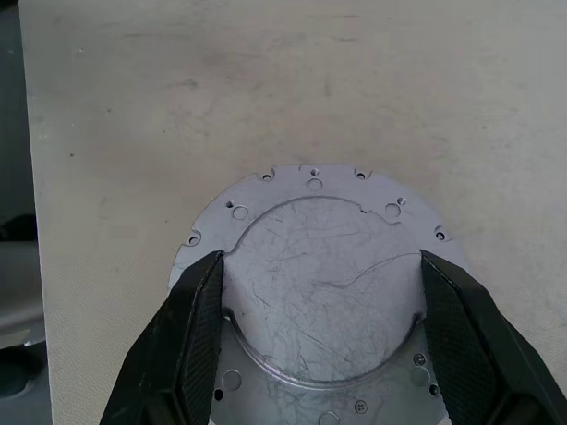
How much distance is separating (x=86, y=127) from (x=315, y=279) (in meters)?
0.151

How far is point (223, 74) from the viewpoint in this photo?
196 millimetres

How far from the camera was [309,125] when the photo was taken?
177 millimetres

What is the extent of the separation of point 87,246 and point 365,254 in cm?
11.6

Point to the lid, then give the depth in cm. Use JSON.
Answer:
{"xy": [313, 187], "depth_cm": 11.3}

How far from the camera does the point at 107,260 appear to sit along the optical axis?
147 millimetres

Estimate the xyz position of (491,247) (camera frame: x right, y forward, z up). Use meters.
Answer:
(0.083, 0.143, -0.014)

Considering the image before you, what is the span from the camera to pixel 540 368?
0.065 meters

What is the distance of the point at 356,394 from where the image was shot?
8.5 centimetres

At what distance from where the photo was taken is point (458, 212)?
15.1 centimetres

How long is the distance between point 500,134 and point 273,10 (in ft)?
0.483

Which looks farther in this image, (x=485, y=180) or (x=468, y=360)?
(x=485, y=180)

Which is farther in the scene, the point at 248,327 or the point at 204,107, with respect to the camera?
the point at 204,107

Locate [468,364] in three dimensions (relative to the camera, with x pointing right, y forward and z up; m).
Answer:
(0.037, 0.072, -0.030)

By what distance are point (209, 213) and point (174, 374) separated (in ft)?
0.178

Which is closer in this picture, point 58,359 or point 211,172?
point 58,359

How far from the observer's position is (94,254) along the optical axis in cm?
14.8

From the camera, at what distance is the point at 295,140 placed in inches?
6.80
